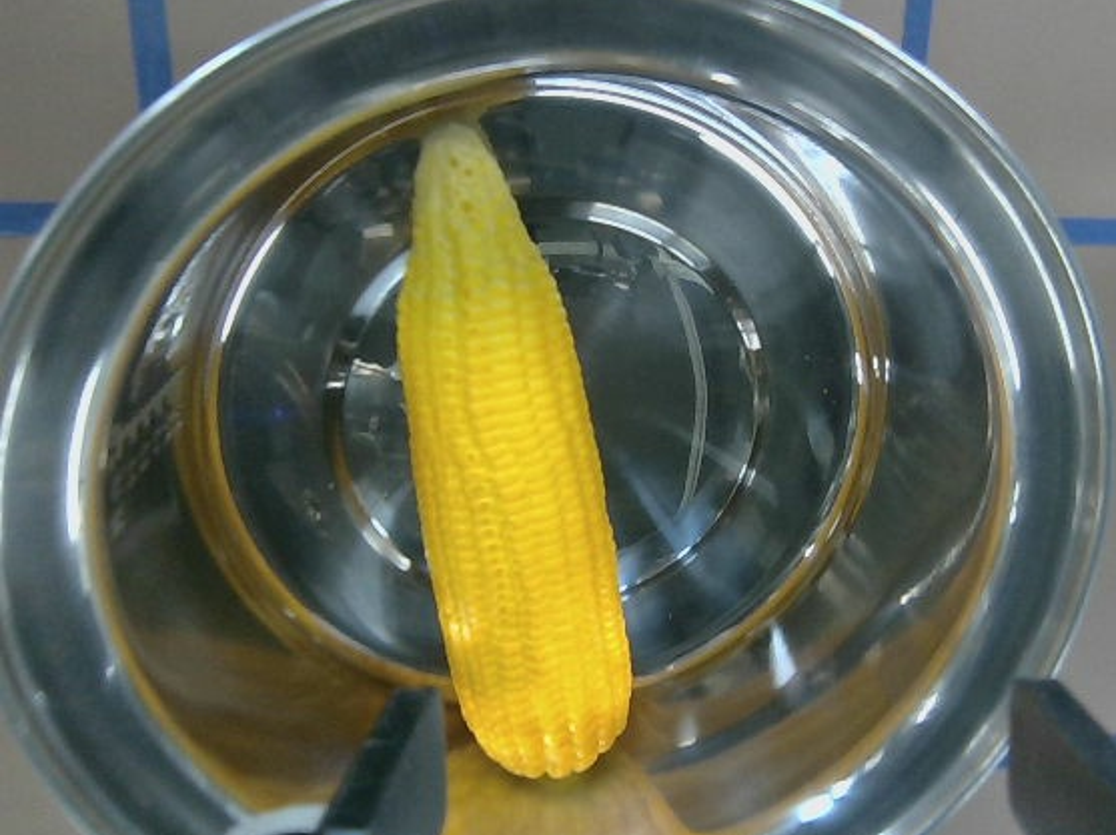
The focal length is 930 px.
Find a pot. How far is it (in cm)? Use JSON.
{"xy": [838, 339], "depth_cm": 27.3}
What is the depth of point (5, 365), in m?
0.160
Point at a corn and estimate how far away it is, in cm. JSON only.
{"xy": [517, 539], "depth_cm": 23.0}
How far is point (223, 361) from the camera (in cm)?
24.4
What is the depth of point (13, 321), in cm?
15.8
